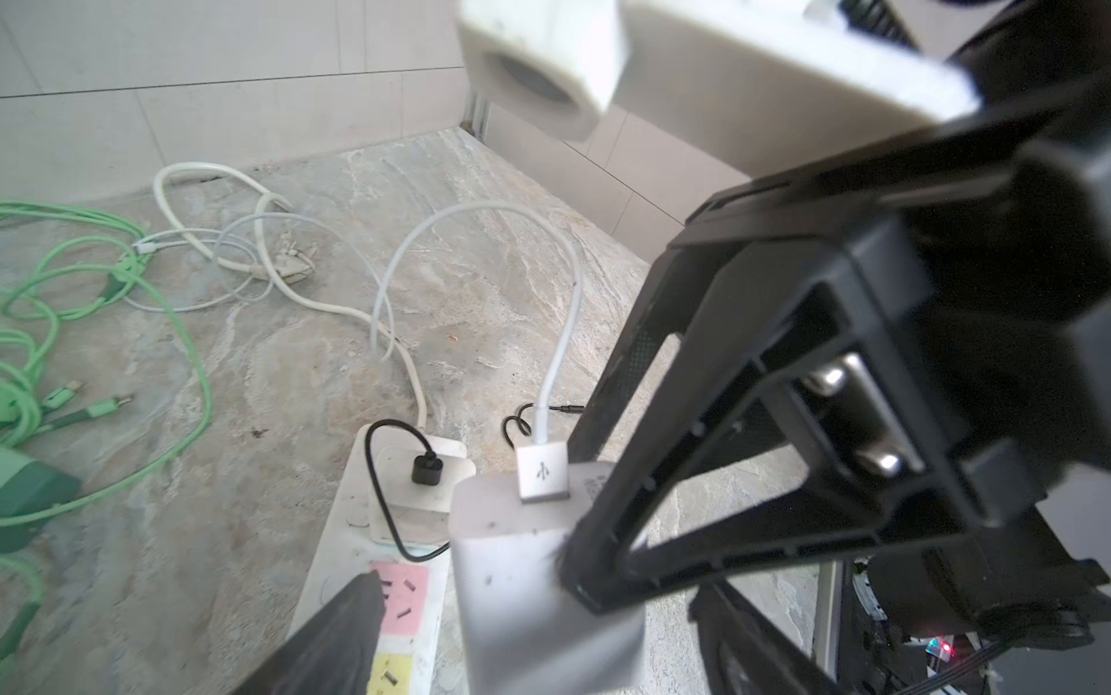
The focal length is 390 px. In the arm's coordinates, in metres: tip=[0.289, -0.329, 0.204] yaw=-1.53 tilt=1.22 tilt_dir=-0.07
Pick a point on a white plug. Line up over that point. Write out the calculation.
White plug: pixel (541, 459)
Where the gripper would land: (528, 595)
Offset right in the image: about -0.002 m
Offset up in the image: about 0.026 m
Image right, in the arm's axes = (cos(yaw), sin(yaw)) = (cos(-1.53), sin(-1.53)) = (0.041, -0.999)
Image up, in the arm's axes = (-sin(yaw), cos(yaw)) = (0.999, 0.041)
Move = offset right * image right + offset up * image up = -0.002 * (0.041, -0.999) + 0.026 * (0.999, 0.041) = (0.026, 0.003) m
Target = tip + move = (0.289, -0.329) + (0.026, 0.003) = (0.315, -0.326) m
Length of the move = sqrt(0.026^2 + 0.003^2) = 0.026 m
Already lined up (within 0.02 m)? 0.026 >= 0.02, so no
